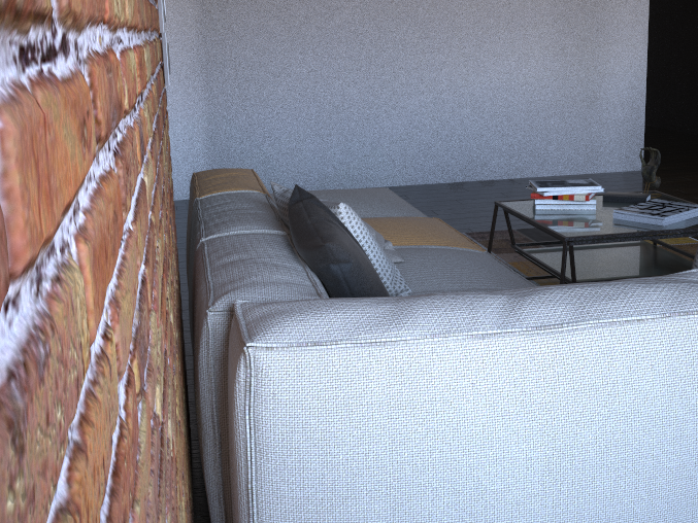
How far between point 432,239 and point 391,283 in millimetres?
883

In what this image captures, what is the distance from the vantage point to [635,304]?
1.81 metres

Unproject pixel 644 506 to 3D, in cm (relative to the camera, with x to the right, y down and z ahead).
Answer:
(56, 46, 180)

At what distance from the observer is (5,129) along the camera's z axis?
0.73 ft

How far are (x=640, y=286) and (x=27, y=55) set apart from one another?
5.68 ft

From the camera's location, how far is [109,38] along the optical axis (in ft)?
2.05

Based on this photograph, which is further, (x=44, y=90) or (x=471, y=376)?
(x=471, y=376)

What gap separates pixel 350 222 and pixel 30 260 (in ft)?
7.51

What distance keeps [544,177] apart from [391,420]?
572cm

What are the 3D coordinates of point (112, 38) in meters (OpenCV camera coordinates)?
(-0.17, -0.16, 0.65)

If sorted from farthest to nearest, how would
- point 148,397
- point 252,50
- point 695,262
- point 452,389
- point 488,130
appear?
point 488,130
point 252,50
point 695,262
point 452,389
point 148,397

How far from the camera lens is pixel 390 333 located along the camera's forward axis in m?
1.70

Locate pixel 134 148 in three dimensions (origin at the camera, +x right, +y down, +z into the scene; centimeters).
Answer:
(-18, -9, 75)

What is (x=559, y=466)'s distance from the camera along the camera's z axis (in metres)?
1.74

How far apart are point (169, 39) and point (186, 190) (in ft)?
3.63

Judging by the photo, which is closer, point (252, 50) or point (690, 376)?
point (690, 376)

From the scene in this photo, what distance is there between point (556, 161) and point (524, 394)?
18.7 feet

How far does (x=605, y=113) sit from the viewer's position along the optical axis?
23.5ft

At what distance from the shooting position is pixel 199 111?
21.6ft

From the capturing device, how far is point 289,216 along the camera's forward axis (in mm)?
2500

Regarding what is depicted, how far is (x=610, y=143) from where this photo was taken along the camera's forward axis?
7226 millimetres

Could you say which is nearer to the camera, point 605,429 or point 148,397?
point 148,397

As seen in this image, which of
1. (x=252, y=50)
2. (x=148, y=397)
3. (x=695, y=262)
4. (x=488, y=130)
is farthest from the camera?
(x=488, y=130)
